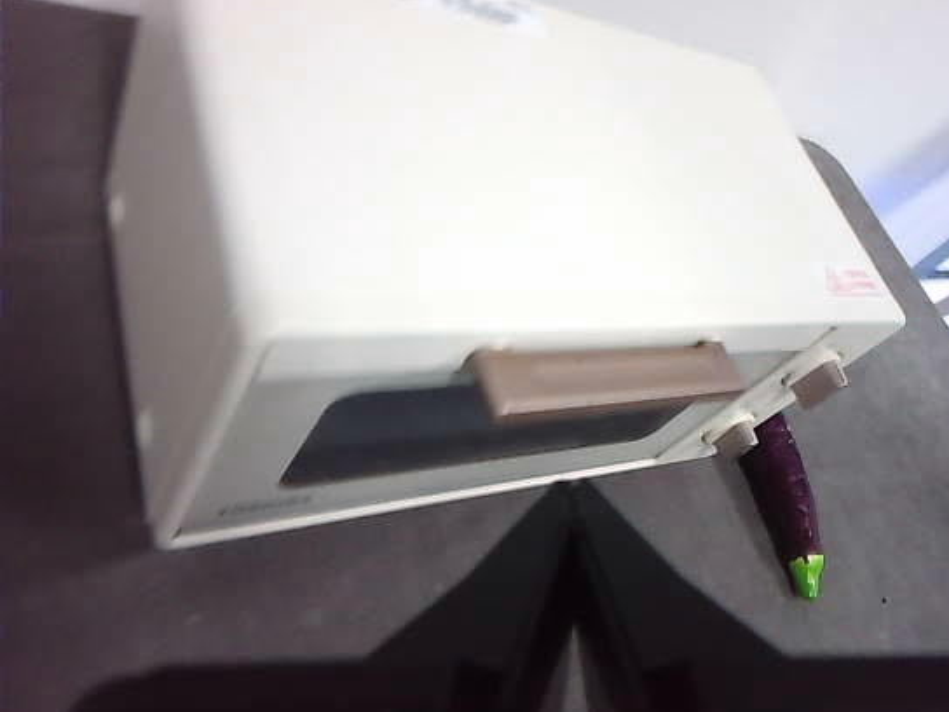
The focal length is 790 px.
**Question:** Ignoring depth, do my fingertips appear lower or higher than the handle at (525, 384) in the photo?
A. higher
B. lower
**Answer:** B

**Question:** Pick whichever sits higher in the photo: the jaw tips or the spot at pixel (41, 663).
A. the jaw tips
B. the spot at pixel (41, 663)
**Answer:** A

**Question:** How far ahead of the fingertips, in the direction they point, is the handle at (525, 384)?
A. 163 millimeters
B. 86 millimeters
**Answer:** A

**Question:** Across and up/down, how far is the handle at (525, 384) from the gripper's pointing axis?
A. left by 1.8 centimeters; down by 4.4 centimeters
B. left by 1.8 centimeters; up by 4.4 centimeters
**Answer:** A

